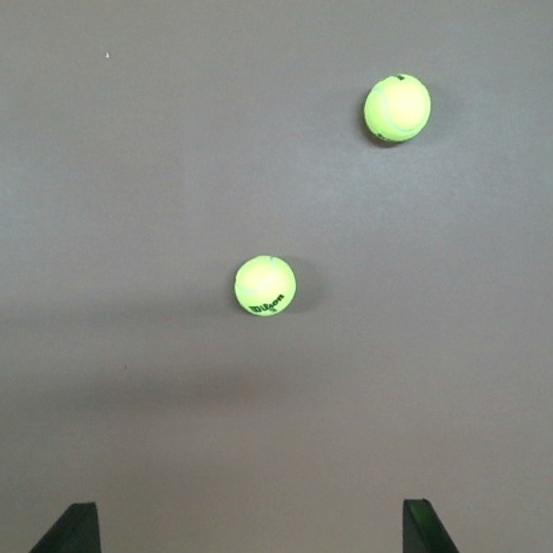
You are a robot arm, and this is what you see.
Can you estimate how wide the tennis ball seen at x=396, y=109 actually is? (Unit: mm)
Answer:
approx. 67mm
